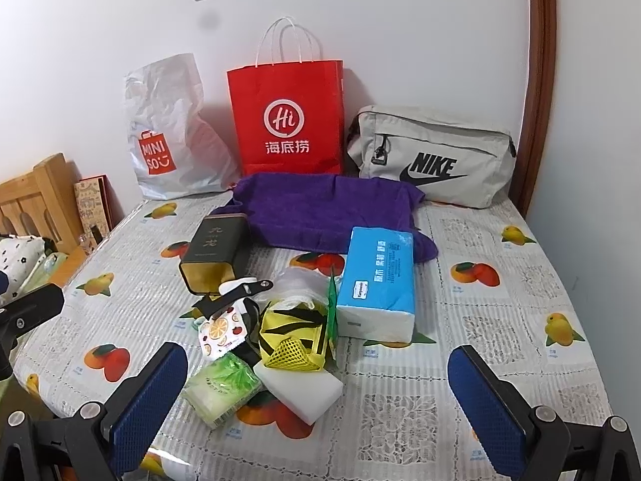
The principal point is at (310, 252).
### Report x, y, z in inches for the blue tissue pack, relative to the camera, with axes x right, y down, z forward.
[2.6, 1.4, 13.4]

